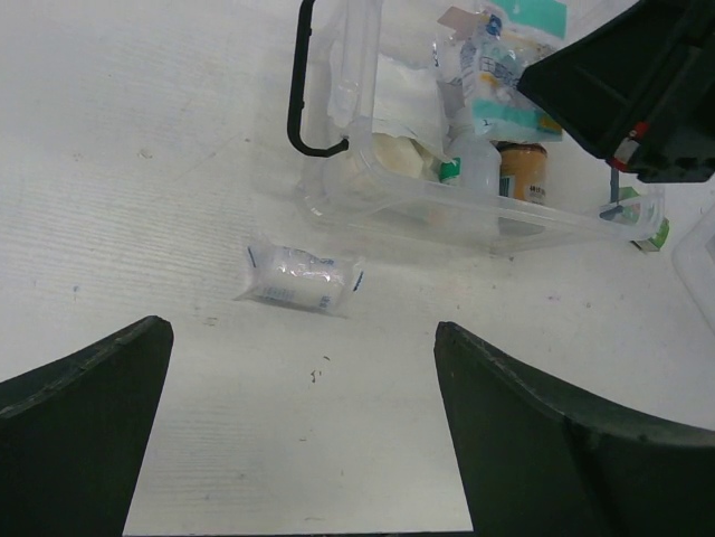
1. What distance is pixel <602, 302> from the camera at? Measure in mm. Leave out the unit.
464
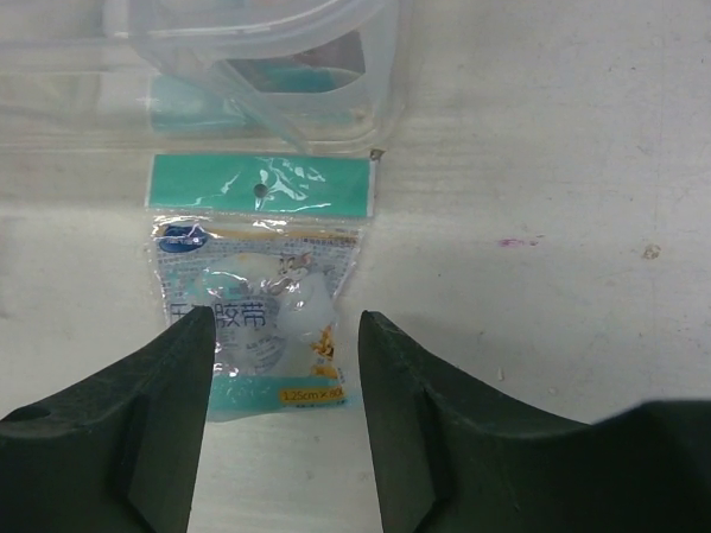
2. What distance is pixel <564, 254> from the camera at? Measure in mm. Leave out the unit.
179
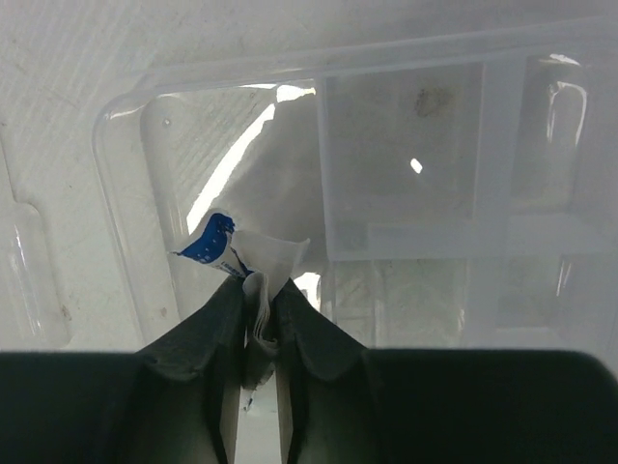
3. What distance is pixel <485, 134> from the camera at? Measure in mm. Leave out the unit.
139
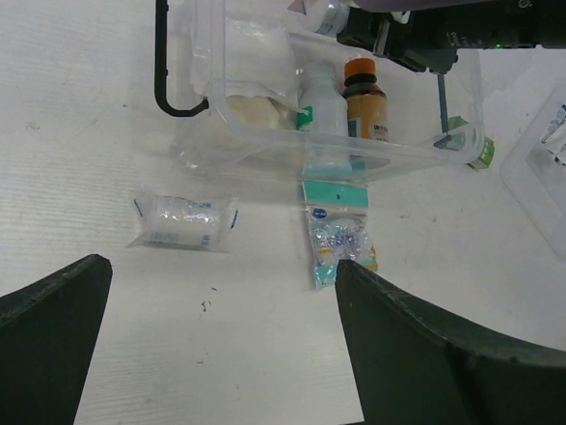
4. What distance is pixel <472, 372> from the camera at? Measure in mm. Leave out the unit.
66
